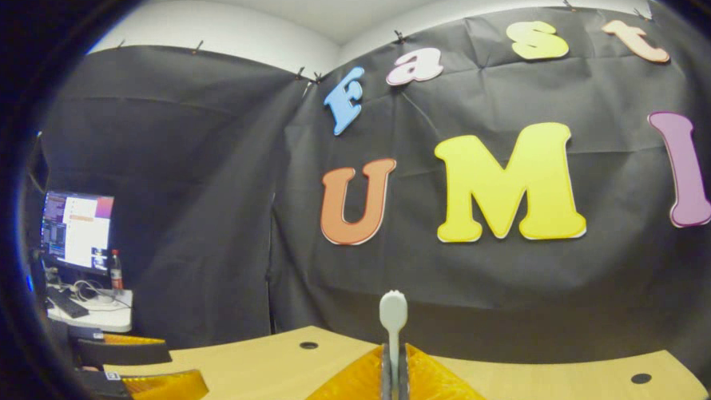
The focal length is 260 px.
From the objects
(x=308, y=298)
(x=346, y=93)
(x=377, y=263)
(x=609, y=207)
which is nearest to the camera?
(x=609, y=207)

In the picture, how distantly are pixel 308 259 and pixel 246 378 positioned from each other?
1.794 feet

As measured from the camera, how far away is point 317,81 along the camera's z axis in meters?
1.43

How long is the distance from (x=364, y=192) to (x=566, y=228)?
0.59 meters

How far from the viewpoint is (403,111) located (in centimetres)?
83.9

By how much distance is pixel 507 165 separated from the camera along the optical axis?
529 mm

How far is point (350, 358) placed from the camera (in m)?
0.55

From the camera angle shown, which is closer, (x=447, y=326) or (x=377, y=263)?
(x=447, y=326)

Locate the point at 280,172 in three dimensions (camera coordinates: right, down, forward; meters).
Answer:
(-0.382, -0.160, 1.255)

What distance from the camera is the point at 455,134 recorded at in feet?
2.17

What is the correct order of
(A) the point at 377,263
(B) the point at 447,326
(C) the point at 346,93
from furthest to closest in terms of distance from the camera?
(C) the point at 346,93, (A) the point at 377,263, (B) the point at 447,326

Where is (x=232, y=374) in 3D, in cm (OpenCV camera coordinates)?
(-31.6, 43.1, 40.9)

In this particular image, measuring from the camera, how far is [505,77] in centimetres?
60.1

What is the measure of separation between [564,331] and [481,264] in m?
0.26

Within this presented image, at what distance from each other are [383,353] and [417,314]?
0.51 meters

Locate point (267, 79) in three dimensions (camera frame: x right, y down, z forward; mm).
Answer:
(-548, -813, 1303)

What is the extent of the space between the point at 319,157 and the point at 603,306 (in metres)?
1.12

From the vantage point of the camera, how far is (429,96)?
0.78 metres

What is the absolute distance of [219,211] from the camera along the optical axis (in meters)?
1.02

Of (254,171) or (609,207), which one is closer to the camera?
(609,207)

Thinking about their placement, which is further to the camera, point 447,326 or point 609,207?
point 447,326

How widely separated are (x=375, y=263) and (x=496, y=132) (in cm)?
52.3

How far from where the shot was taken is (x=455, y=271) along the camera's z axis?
533 millimetres
